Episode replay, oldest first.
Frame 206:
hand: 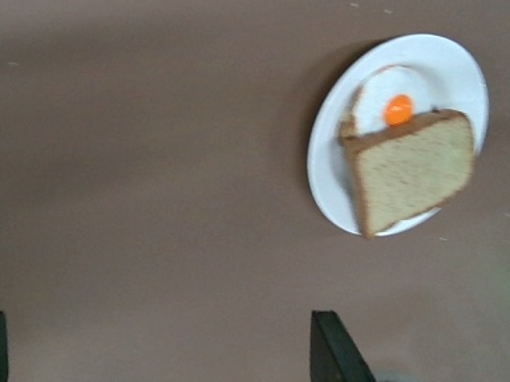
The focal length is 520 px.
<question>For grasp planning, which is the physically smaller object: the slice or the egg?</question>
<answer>the egg</answer>
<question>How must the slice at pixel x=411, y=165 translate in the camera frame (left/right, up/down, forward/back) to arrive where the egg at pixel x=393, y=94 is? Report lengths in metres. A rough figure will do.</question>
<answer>0.02 meters left, 0.07 meters up and 0.00 meters back</answer>
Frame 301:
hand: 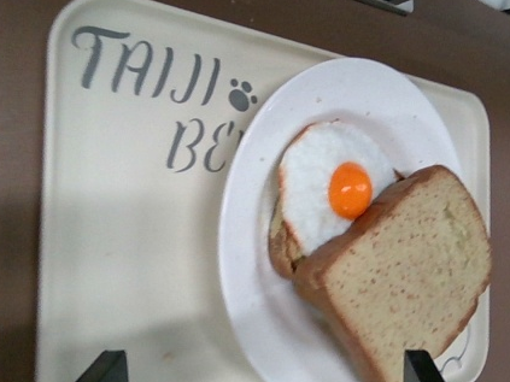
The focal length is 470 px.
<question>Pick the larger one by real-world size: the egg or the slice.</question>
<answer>the slice</answer>
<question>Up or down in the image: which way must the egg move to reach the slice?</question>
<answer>down</answer>
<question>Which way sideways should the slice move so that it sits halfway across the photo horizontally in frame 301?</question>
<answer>left</answer>
